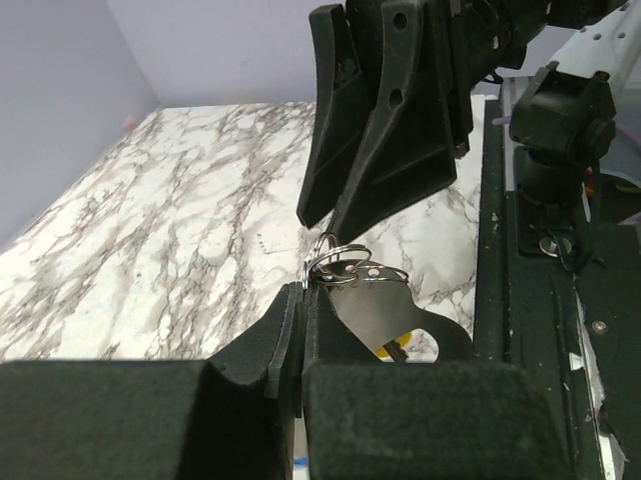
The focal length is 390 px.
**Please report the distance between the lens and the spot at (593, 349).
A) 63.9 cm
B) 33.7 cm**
B) 33.7 cm

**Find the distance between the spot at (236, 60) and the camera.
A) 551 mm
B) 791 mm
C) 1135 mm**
B) 791 mm

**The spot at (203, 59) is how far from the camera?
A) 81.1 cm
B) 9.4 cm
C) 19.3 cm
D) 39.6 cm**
A) 81.1 cm

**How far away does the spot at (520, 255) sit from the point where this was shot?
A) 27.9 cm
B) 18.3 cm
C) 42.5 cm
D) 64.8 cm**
C) 42.5 cm

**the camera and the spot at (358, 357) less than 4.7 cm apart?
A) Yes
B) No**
B) No

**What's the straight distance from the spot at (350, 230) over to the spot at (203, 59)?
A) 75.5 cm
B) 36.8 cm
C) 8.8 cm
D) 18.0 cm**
A) 75.5 cm

